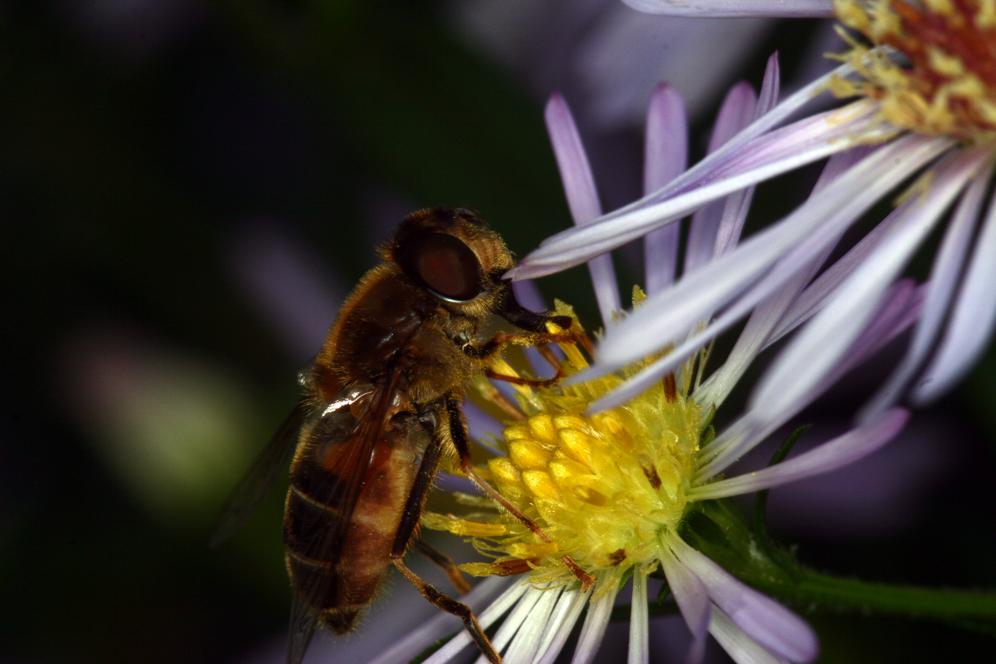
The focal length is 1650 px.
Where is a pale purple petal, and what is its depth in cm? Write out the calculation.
Location: (753, 264)
Edge pixels: (571, 380), (935, 138)
Size in the image = sqrt((935 - 571)**2 + (380 - 138)**2) = 437 px
Real size ~ 1.2 cm
Depth = focal length * real size / size in the image = 1650 * 1.2 / 437 = 4.5 cm
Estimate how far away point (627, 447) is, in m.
0.06
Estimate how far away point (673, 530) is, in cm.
5.7
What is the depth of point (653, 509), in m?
0.06
